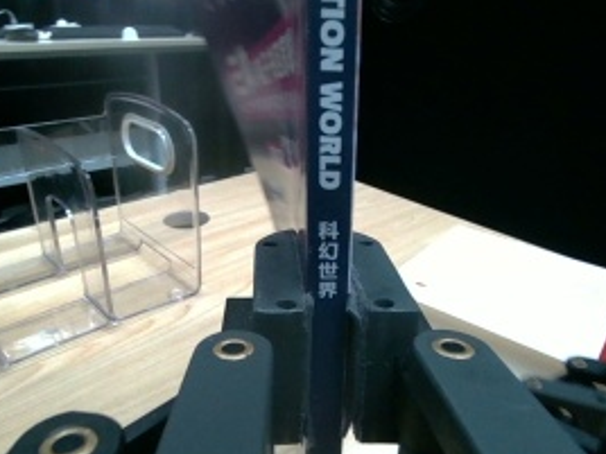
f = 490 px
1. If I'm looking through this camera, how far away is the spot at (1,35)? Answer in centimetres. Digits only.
138
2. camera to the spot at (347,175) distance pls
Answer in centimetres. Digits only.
8
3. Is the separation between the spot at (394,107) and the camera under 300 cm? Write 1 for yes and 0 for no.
1
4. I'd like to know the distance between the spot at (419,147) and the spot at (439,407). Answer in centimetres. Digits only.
155
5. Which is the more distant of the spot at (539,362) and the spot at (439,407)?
spot at (539,362)
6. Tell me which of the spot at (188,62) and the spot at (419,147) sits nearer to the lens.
spot at (419,147)
